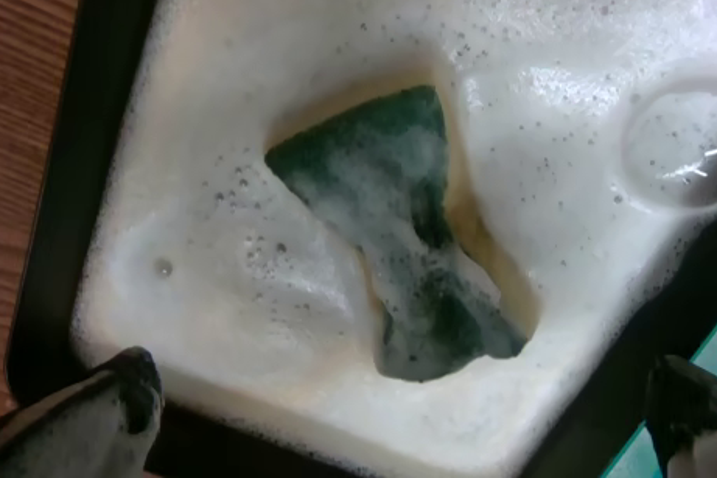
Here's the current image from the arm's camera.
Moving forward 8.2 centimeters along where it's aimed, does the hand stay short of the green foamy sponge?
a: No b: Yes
a
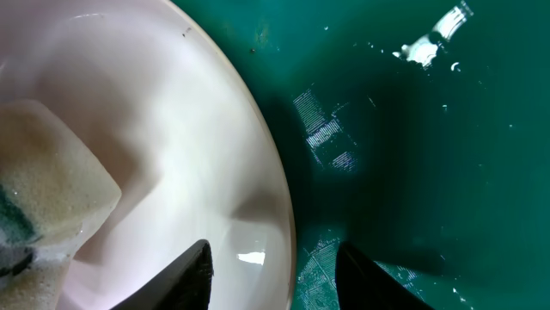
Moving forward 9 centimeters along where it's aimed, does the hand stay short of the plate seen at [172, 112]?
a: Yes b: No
b
